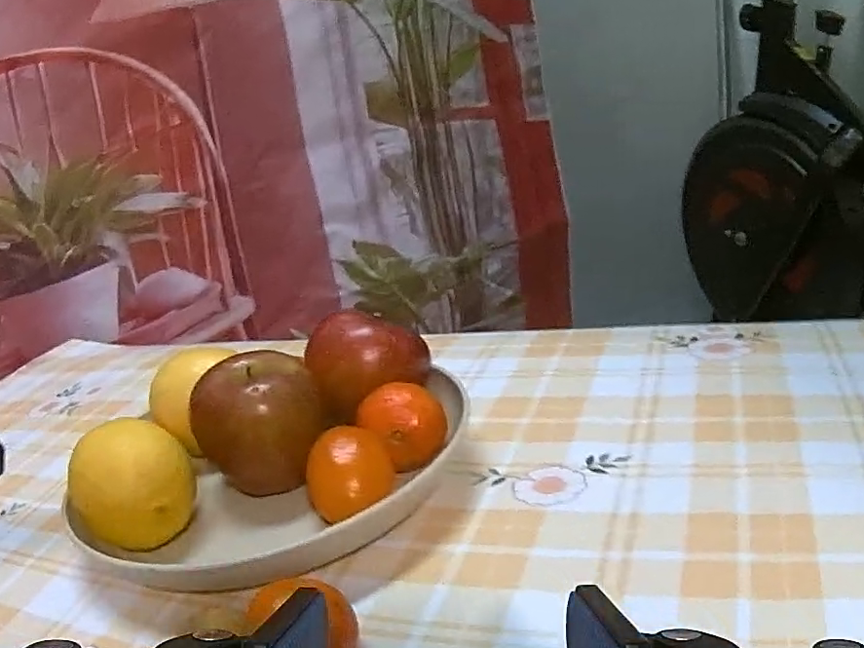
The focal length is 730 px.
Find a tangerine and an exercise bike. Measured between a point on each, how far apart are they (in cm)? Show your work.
Tangerine: pixel (348, 459), depth ≈ 28.5 cm
Exercise bike: pixel (803, 217), depth ≈ 110.6 cm
Difference across the image ≈ 75.0 cm
Depth difference = 110.6 − 28.5 = 82.1 cm
Total distance = √(difference across the image² + depth difference²) = √(75.0² + 82.1²) = 111.2 cm
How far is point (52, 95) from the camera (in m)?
0.618
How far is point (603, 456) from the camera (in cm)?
31.8
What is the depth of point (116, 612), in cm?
27.2
